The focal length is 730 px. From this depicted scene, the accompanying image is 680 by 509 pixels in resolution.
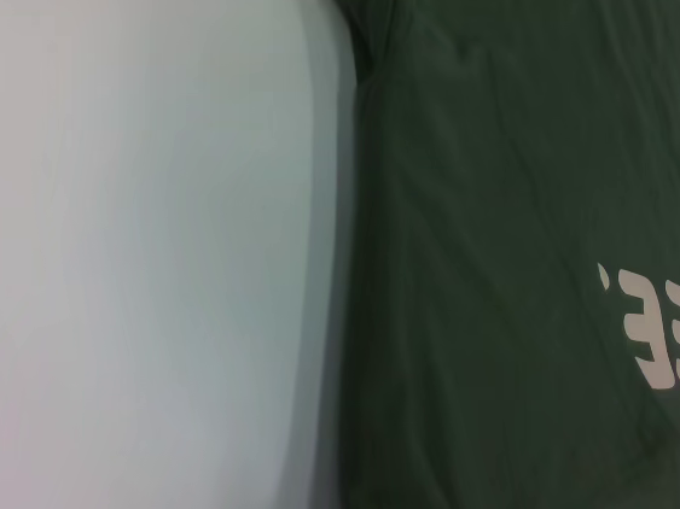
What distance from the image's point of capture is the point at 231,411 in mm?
191

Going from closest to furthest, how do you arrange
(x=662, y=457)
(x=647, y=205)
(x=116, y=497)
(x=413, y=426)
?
(x=116, y=497), (x=413, y=426), (x=662, y=457), (x=647, y=205)

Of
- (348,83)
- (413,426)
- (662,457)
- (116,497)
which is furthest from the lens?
(662,457)

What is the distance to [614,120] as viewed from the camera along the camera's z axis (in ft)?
1.226

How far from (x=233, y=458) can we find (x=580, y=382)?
0.513 ft

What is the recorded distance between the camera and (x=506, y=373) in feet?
0.840

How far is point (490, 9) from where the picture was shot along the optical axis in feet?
1.074

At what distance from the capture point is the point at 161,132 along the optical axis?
0.202 meters

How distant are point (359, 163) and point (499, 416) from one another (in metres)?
0.097

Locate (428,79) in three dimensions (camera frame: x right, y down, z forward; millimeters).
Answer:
(32, -65, 274)

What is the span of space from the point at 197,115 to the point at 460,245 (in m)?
0.103

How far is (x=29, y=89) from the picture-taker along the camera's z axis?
0.182 meters

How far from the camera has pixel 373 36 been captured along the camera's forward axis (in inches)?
10.22

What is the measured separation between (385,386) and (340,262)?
0.042 m

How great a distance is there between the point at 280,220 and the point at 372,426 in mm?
66

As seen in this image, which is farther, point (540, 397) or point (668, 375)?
point (668, 375)

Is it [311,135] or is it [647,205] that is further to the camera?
[647,205]

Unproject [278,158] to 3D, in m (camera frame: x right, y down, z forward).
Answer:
(-0.019, -0.030, 0.227)

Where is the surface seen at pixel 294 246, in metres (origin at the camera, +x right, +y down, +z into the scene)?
(-0.014, -0.002, 0.220)

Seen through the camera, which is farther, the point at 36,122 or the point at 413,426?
the point at 413,426

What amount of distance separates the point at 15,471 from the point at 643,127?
1.143 ft

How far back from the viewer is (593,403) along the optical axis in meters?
0.290

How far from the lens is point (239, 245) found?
0.208 meters
